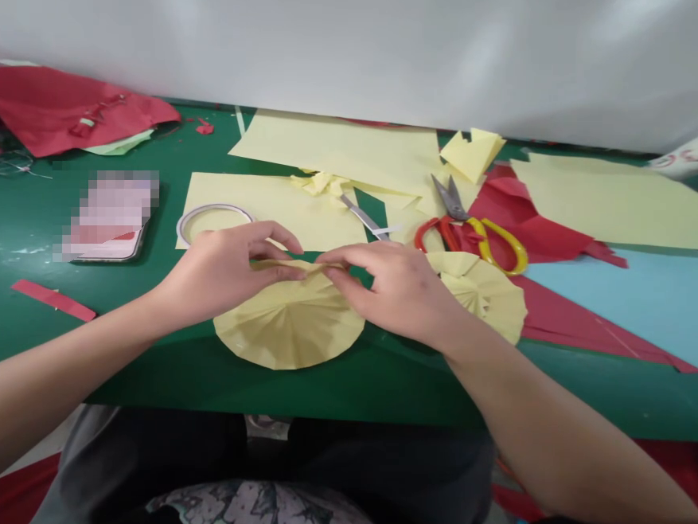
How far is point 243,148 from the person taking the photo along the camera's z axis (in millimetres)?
314

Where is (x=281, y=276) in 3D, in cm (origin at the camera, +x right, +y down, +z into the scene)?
(-4.9, 1.4, 18.3)

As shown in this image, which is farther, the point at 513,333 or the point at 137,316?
the point at 513,333

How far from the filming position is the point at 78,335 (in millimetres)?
111

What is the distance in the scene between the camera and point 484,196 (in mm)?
412

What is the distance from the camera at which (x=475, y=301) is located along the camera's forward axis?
27.7 cm

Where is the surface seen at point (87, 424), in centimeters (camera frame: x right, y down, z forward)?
(-24.4, 20.8, 19.1)

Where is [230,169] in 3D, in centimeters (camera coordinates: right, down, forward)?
(-15.1, -16.1, 30.7)

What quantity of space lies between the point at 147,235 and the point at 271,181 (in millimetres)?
174

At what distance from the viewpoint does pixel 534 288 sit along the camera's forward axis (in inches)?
13.53

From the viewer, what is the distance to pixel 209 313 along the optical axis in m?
0.138

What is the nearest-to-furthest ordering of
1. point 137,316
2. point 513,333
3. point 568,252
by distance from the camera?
point 137,316
point 513,333
point 568,252

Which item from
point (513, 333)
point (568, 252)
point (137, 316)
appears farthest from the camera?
point (568, 252)

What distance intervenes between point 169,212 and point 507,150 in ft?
1.720

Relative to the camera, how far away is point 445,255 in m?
0.308

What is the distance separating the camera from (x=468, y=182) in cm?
41.7

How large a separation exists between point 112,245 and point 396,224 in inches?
12.52

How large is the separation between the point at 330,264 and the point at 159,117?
0.382 metres

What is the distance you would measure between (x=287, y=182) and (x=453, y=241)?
0.218 metres

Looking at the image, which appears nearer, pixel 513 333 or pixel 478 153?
pixel 513 333

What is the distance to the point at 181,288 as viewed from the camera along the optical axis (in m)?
0.128

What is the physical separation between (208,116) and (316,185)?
0.804 ft
